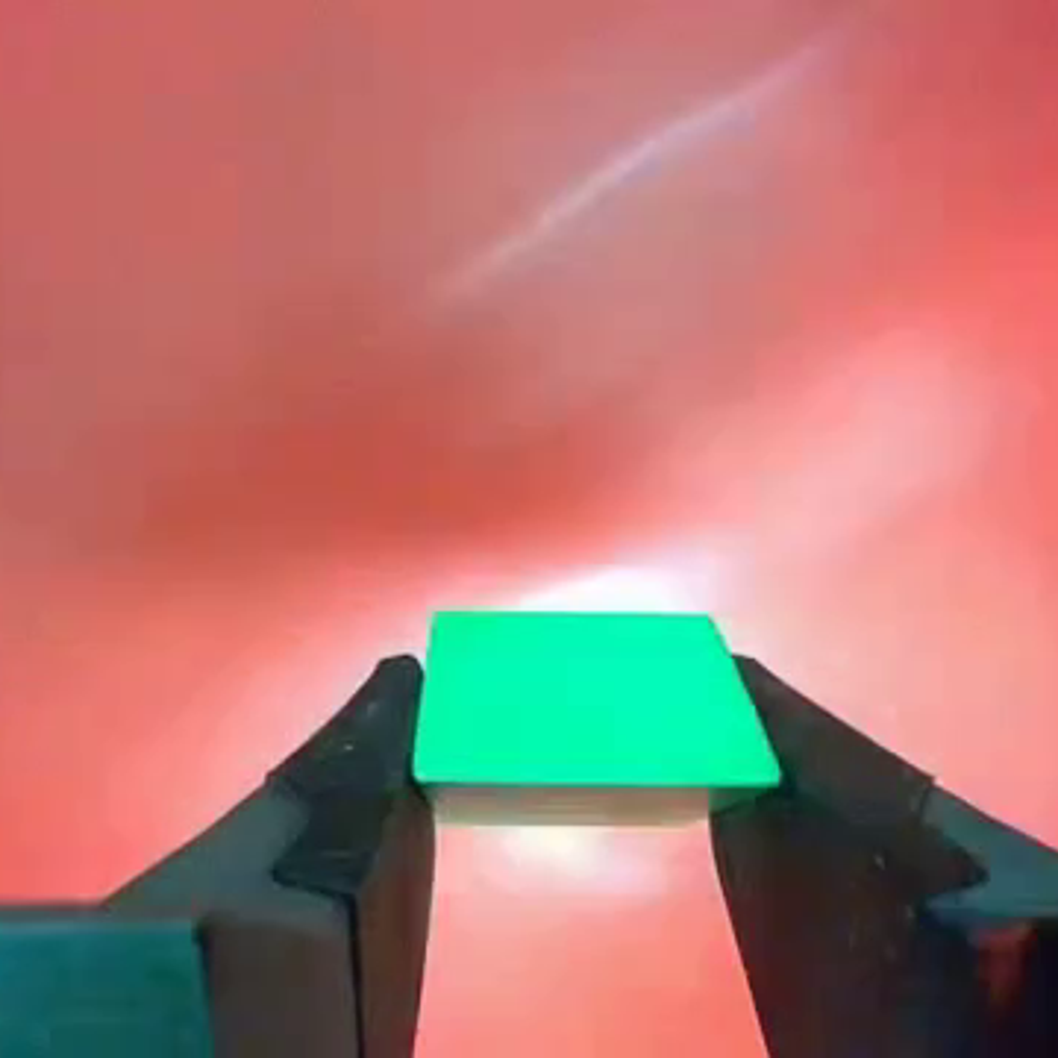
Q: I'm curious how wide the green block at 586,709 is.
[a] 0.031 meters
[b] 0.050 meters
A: [a] 0.031 meters
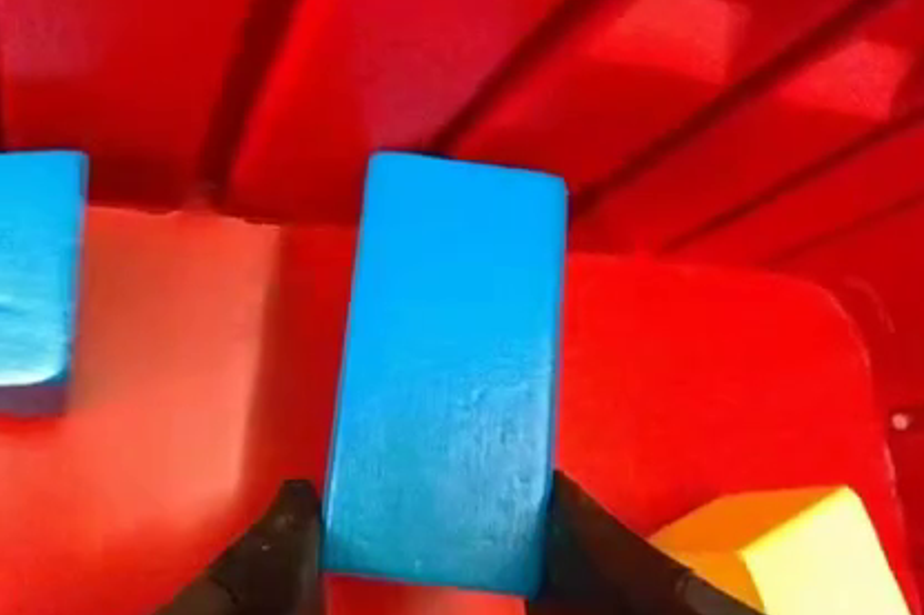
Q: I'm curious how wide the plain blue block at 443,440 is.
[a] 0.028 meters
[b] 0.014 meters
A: [a] 0.028 meters
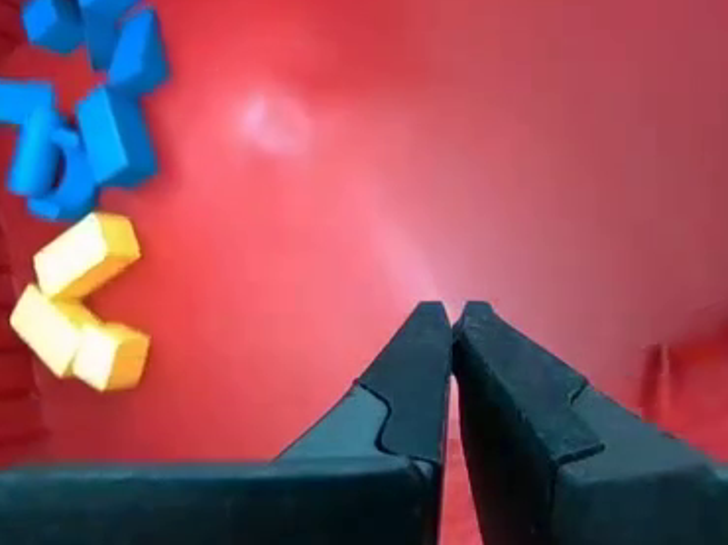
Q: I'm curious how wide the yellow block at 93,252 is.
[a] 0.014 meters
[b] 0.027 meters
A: [b] 0.027 meters
